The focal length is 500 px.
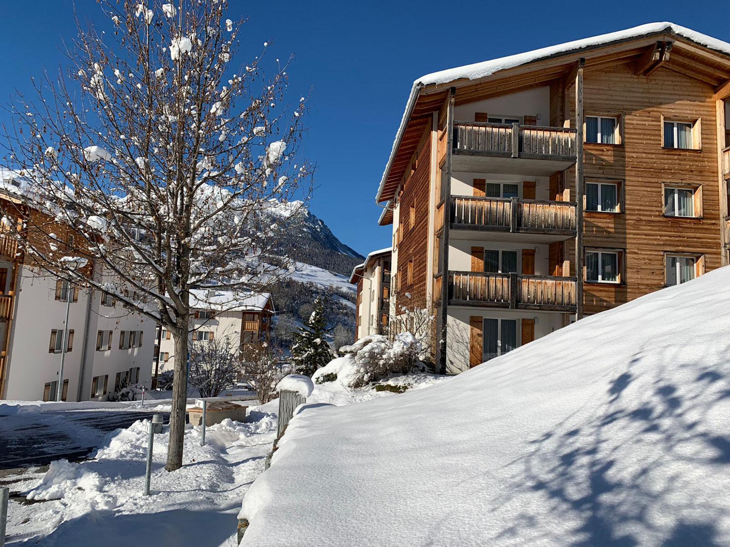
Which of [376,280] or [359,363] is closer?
[359,363]

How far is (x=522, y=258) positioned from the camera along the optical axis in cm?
1867

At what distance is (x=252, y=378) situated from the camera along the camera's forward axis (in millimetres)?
27359

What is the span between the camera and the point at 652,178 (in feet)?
61.8

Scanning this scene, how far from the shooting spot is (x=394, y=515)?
2738mm

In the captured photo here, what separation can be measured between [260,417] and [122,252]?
6.91 m

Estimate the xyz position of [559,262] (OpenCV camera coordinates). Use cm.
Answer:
(707, -40, 1828)

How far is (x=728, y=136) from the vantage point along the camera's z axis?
1922 centimetres

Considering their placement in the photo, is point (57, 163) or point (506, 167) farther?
point (506, 167)

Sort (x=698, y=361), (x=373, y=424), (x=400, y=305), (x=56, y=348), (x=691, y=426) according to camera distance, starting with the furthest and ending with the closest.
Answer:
1. (x=56, y=348)
2. (x=400, y=305)
3. (x=373, y=424)
4. (x=698, y=361)
5. (x=691, y=426)

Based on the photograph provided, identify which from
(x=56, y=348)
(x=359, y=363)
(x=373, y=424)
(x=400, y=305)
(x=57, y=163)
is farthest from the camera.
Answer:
(x=56, y=348)

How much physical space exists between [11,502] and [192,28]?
24.3 ft

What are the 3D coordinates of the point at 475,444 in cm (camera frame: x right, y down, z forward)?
(77, 120, 352)

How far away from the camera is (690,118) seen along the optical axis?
1928 centimetres

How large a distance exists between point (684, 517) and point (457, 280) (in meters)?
14.5

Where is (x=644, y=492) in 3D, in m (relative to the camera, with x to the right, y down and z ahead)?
(1.33, 1.05, 2.39)

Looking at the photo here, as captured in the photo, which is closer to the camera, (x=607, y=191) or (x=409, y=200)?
(x=607, y=191)

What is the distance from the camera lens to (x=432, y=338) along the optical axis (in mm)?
17625

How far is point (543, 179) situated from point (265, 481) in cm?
1812

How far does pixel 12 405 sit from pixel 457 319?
667 inches

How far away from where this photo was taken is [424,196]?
67.2 ft

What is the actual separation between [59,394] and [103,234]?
22.0 m

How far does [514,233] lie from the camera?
1688 centimetres
